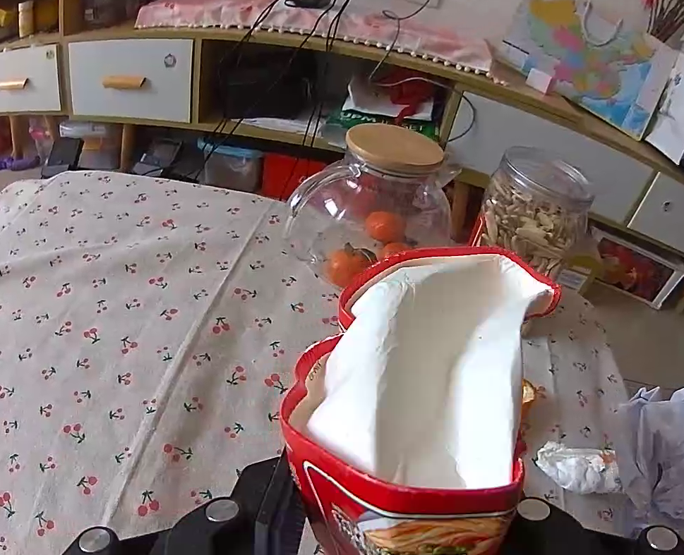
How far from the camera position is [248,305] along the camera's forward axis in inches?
14.04

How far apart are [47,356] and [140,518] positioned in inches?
6.13

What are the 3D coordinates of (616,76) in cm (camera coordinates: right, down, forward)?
(64.5, -51.1, 82.0)

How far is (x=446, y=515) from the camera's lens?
0.063 m

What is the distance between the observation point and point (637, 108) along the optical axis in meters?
0.826

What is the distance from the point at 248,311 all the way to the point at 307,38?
0.649 metres

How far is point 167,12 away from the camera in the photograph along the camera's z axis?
0.796 metres

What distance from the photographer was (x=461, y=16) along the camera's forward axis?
2.981 ft

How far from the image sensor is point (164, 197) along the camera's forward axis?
1.477 feet

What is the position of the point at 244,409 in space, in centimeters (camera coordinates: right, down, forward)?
(-6.9, 9.0, 28.7)

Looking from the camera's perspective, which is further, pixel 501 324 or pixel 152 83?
pixel 152 83

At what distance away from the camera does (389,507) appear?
2.54 inches

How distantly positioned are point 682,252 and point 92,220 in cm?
122.8

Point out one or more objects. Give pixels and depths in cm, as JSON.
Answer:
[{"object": "bench", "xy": [68, 314], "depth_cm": 31.6}, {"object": "red bag", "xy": [414, 420], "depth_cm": 7.7}]

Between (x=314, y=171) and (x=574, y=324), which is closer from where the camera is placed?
(x=574, y=324)

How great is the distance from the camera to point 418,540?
0.063 metres

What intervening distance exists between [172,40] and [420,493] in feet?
3.212

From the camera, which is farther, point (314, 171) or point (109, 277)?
point (314, 171)
